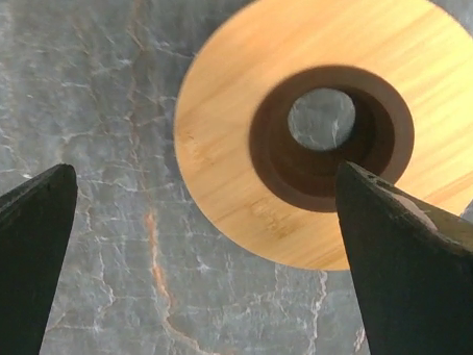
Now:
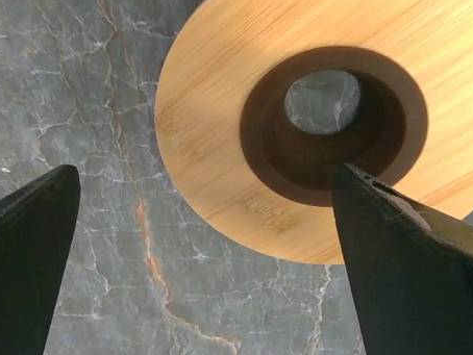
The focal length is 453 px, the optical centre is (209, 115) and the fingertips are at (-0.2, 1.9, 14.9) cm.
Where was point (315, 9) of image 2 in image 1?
[317, 34]
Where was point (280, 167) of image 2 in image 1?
[284, 173]
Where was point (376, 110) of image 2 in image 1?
[369, 126]
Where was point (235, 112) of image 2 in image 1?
[246, 121]
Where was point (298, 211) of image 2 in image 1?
[298, 216]
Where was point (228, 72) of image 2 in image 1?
[241, 85]
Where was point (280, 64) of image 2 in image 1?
[288, 79]
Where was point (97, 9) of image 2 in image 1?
[127, 31]
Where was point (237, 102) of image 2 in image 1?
[247, 112]
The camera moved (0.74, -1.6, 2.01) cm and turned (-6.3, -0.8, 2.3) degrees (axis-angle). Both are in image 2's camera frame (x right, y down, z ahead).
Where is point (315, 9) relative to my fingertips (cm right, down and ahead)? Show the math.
Same point in image 1: (317, 34)
Lens distortion: small
Without the rotation = (317, 34) rotated by (6.3, 0.8, -2.3) degrees = (322, -24)
Shift in y = -24 - 9 = -33 px
Pixels from centre = -24 - 115 = -139 px
Depth = (focal length * move down - pixels from centre * move ahead) / shift = (453 * (-1.6) - (-139) * 2.01) / (-33) = (-724.8 - (-279.39)) / (-33) = -445.41 / (-33) = 13.5 cm
Right of the camera = (x - centre x) * depth / focal length = (315 - 209) * 13.5 / 453 = 3.2 cm
Down from the camera = (y - centre y) * depth / focal length = (9 - 115) * 13.5 / 453 = -3.2 cm
From the fingertips = (right, down, depth) - fingertips = (3.2, -3.2, 13.5) - (-0.2, 1.9, 14.9) = (3.4, -5.1, -1.4) cm
Would the fingertips close on that exact spot? no
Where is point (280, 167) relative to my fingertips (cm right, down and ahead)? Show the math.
Same point in image 1: (284, 173)
Lens distortion: small
Without the rotation = (284, 173) rotated by (6.3, 0.8, -2.3) degrees = (291, 120)
Shift in y = 120 - 167 = -47 px
Pixels from centre = 120 - 115 = 5 px
Depth = (focal length * move down - pixels from centre * move ahead) / shift = (453 * (-1.6) - 5 * 2.01) / (-47) = (-724.8 - 10.05) / (-47) = -734.85 / (-47) = 15.6 cm
Right of the camera = (x - centre x) * depth / focal length = (280 - 209) * 15.6 / 453 = 2.4 cm
Down from the camera = (y - centre y) * depth / focal length = (167 - 115) * 15.6 / 453 = 1.8 cm
From the fingertips = (right, down, depth) - fingertips = (2.4, 1.8, 15.6) - (-0.2, 1.9, 14.9) = (2.6, -0.1, 0.7) cm
Would the fingertips close on that exact spot? maybe
